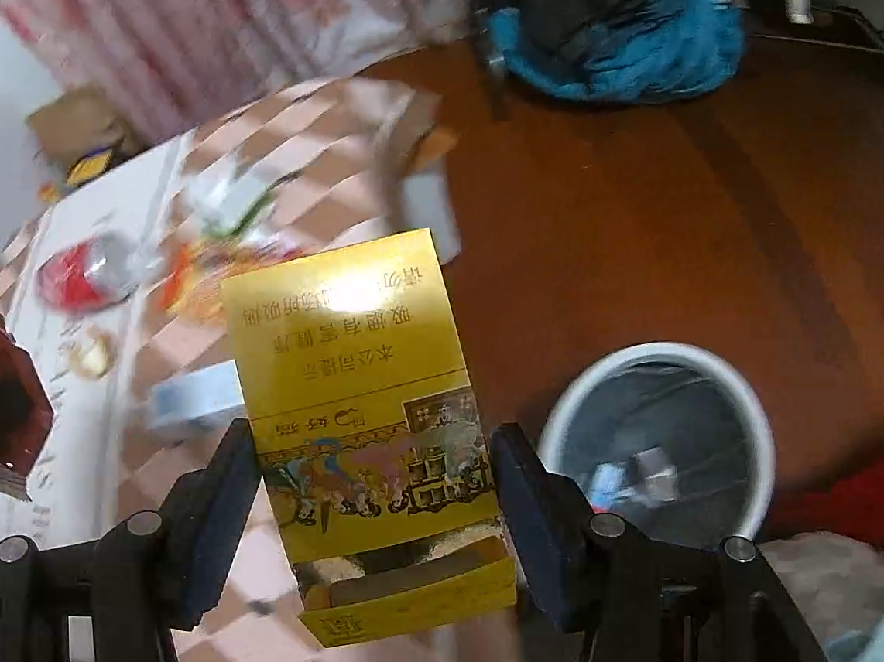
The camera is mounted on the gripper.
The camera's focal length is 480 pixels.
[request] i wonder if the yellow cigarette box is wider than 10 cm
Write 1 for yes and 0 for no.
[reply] 0
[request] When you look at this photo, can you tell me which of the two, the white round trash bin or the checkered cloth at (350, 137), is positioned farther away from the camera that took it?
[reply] white round trash bin
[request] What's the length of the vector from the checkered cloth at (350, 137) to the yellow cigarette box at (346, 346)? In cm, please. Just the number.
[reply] 36.4
